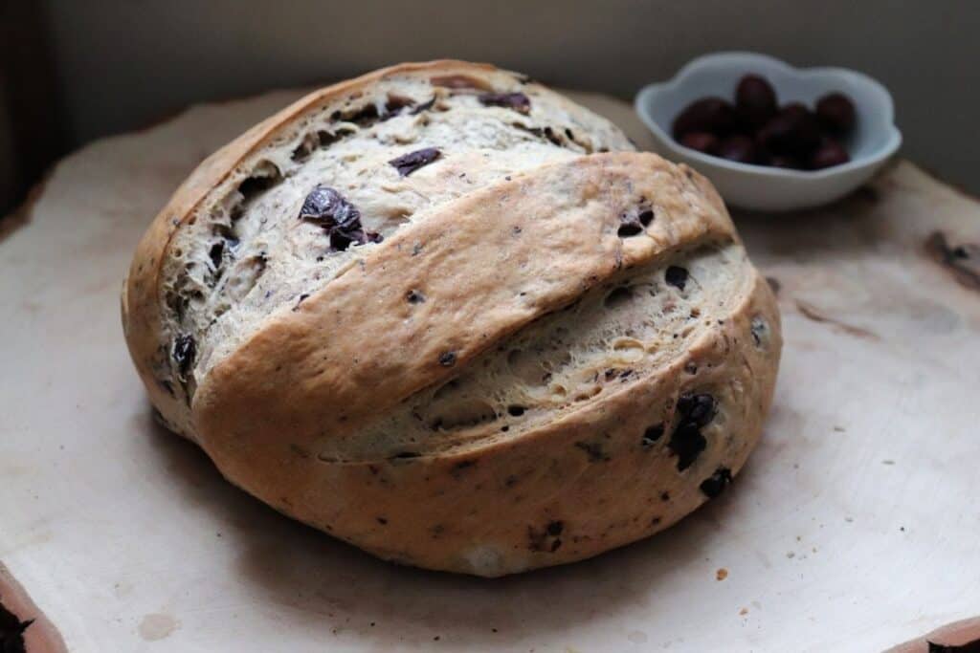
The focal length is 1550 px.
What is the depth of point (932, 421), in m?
0.515
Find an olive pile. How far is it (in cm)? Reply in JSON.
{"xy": [768, 127], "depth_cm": 59.6}
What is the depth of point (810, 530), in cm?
48.4
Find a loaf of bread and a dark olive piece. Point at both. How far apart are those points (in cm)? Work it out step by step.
Loaf of bread: at (456, 320), depth ≈ 45.2 cm
Dark olive piece: at (790, 131), depth ≈ 59.1 cm
Offset across the image ≈ 14.5 cm
Depth offset = 59.1 - 45.2 = 13.9 cm
Straight-line distance = sqrt(offset across the image^2 + depth offset^2) = sqrt(14.5^2 + 13.9^2) = 20.1 cm
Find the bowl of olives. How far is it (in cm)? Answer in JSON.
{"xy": [772, 128], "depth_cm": 59.3}
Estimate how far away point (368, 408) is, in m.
0.450
